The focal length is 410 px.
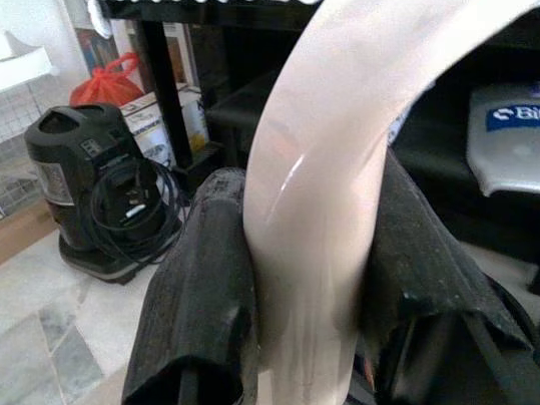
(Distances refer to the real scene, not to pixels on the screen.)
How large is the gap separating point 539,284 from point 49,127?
45.44 inches

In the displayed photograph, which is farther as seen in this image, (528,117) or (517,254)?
(517,254)

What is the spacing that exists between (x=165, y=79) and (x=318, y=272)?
1093 millimetres

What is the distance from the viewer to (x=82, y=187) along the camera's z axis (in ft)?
2.960

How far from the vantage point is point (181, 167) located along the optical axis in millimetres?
1232

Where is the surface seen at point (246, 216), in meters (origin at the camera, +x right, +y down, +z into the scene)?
(-0.004, 0.002, 0.065)

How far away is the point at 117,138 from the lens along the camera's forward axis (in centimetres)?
91.0

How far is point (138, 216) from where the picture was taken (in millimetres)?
968

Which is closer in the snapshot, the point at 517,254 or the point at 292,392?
the point at 292,392

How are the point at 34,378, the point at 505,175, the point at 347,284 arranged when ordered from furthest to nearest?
the point at 34,378 > the point at 505,175 > the point at 347,284

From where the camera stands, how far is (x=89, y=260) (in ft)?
3.287

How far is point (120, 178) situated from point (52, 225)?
47.7 centimetres

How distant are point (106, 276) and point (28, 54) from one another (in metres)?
0.685

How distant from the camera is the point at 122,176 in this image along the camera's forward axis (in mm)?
902

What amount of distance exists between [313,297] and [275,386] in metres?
0.027

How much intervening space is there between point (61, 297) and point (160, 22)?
0.718 meters

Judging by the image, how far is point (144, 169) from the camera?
3.067 feet

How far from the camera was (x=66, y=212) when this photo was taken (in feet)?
3.150

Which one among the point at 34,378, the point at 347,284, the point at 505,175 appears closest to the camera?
the point at 347,284

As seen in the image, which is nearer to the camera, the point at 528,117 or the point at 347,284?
the point at 347,284

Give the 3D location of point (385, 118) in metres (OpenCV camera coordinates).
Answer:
(0.018, -0.013, 0.063)

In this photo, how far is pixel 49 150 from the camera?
0.888 meters

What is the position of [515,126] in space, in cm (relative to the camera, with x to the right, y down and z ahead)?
(35.4, -11.0, 59.5)
